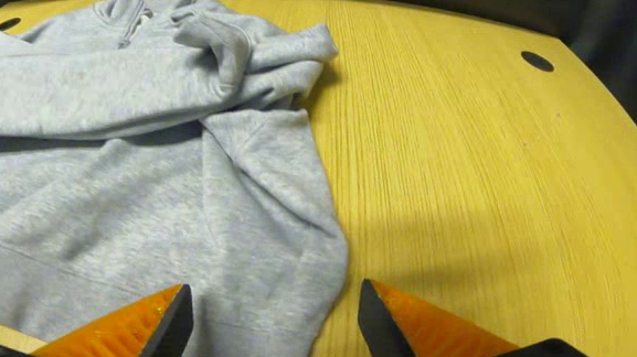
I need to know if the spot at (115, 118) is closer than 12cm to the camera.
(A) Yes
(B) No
B
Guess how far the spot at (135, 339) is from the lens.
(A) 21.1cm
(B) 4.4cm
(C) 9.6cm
C
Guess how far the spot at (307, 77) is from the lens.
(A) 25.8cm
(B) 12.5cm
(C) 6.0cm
A
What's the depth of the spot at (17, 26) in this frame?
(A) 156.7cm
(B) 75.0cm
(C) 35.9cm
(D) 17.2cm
C
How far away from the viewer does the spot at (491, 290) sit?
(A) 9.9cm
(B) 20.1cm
B
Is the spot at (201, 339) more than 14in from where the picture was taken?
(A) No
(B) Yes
A
